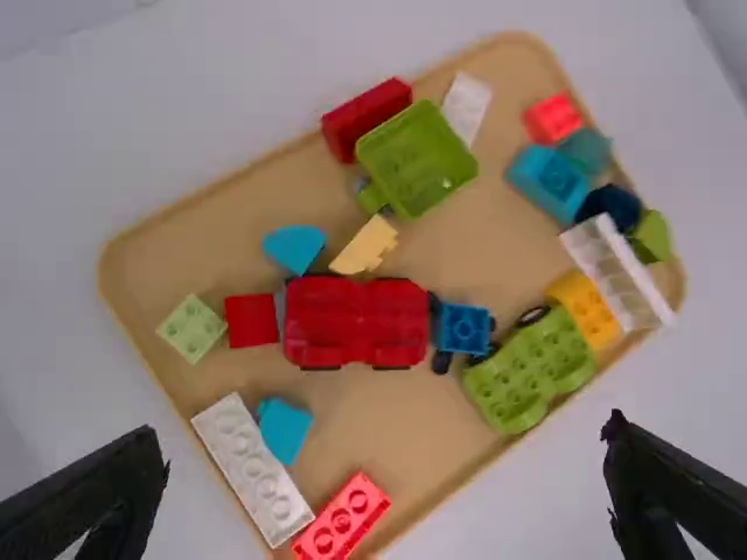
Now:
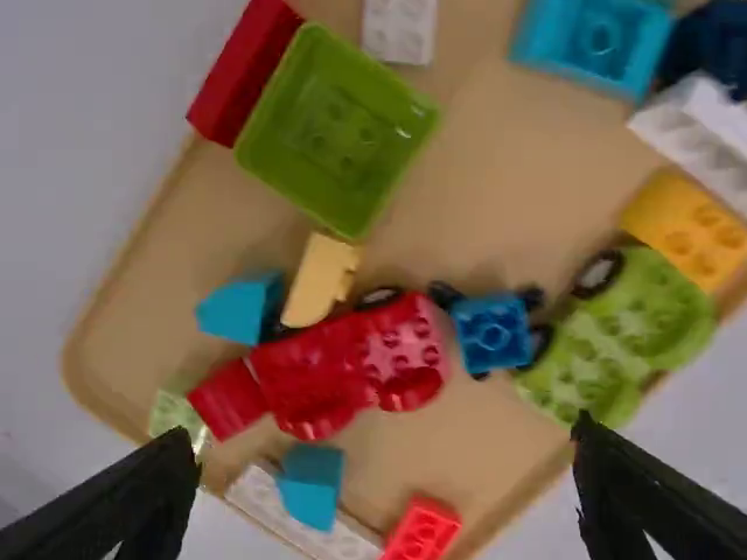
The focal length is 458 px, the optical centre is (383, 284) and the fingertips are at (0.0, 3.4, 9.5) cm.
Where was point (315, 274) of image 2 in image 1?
[364, 242]
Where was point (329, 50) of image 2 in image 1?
[429, 118]
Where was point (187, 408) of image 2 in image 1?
[210, 316]
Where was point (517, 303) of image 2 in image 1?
[486, 310]
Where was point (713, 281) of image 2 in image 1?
[597, 338]
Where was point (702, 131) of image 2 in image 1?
[602, 244]
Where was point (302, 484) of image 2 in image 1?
[285, 411]
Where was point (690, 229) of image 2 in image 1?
[587, 303]
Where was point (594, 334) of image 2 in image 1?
[525, 353]
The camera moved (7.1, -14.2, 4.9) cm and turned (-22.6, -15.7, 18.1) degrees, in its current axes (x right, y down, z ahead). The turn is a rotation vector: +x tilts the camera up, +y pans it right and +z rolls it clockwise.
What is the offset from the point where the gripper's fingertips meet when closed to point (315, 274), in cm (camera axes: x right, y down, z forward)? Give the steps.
Match in image 1: (364, 242)
Lens distortion: small
Without the rotation = (364, 242) rotated by (22.6, 15.7, -18.1) degrees = (451, 29)
Disparity in y = 29 - 274 = -245 px
Pixels from centre = 29 - 284 = -255 px
Depth = (focal length * move down - pixels from centre * move ahead) / disparity = (458 * (-14.2) - (-255) * 4.9) / (-245) = (-6503.6 - (-1249.5)) / (-245) = -5254.1 / (-245) = 21.4 cm
Right of the camera = (x - centre x) * depth / focal length = (315 - 383) * 21.4 / 458 = -3.2 cm
Down from the camera = (y - centre y) * depth / focal length = (274 - 284) * 21.4 / 458 = -0.5 cm
Offset = (right, down, depth) - fingertips = (-3.2, -0.5, 21.4) - (0.0, 3.4, 9.5) = (-3.2, -3.9, 11.9) cm
Between the fingers? no
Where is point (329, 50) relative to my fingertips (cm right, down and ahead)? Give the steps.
Match in image 1: (429, 118)
Lens distortion: small
Without the rotation = (429, 118) rotated by (22.6, 15.7, -18.1) degrees = (485, -187)
Disparity in y = -187 - 50 = -237 px
Pixels from centre = -187 - 284 = -471 px
Depth = (focal length * move down - pixels from centre * move ahead) / disparity = (458 * (-14.2) - (-471) * 4.9) / (-237) = (-6503.6 - (-2307.9)) / (-237) = -4195.7 / (-237) = 17.7 cm
Right of the camera = (x - centre x) * depth / focal length = (329 - 383) * 17.7 / 458 = -2.1 cm
Down from the camera = (y - centre y) * depth / focal length = (50 - 284) * 17.7 / 458 = -9.0 cm
Offset = (right, down, depth) - fingertips = (-2.1, -9.0, 17.7) - (0.0, 3.4, 9.5) = (-2.1, -12.4, 8.2) cm
Between the fingers? no
